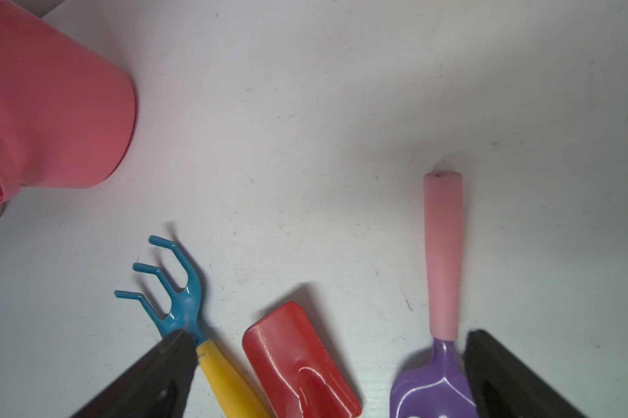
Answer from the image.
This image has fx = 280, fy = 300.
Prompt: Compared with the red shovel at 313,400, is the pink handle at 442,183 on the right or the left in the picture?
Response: right

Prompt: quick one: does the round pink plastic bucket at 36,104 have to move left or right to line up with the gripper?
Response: right

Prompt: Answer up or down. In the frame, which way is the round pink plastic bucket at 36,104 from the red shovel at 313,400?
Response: up

